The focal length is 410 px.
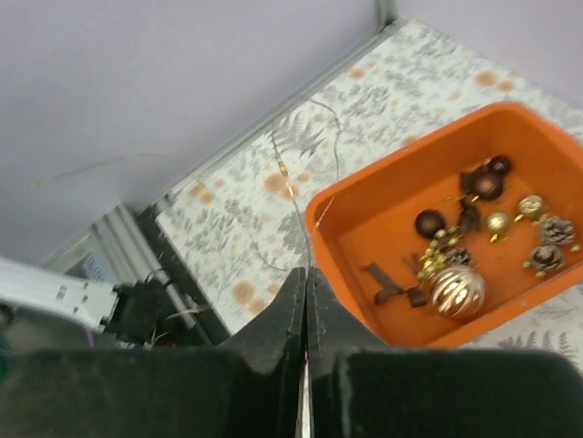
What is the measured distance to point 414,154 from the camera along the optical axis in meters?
0.614

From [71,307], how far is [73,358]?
596 millimetres

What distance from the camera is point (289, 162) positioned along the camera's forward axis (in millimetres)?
802

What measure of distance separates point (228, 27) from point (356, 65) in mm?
287

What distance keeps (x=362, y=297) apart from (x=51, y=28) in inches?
23.46

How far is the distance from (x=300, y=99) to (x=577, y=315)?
642 millimetres

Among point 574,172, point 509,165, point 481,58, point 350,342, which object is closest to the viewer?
point 350,342

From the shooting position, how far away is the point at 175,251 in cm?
78.3

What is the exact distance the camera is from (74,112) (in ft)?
2.281

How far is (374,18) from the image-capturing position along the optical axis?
0.940 metres

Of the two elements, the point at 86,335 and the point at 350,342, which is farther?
the point at 86,335

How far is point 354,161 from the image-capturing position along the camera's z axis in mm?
760

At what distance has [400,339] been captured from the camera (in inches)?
22.94

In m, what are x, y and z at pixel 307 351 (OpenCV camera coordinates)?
(0.003, 0.027, 0.081)

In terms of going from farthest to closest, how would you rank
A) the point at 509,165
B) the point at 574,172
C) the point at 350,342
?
1. the point at 509,165
2. the point at 574,172
3. the point at 350,342

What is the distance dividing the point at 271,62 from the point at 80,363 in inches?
35.04

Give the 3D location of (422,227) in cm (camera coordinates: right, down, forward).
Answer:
(20.2, 1.3, 61.7)

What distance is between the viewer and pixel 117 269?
79.3 cm

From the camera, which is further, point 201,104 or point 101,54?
point 201,104

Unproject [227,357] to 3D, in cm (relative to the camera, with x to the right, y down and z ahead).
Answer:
(-0.5, 1.2, 3.4)

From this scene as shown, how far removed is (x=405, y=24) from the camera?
0.905 m

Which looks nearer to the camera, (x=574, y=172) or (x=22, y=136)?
(x=574, y=172)

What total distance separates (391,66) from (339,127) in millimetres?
184
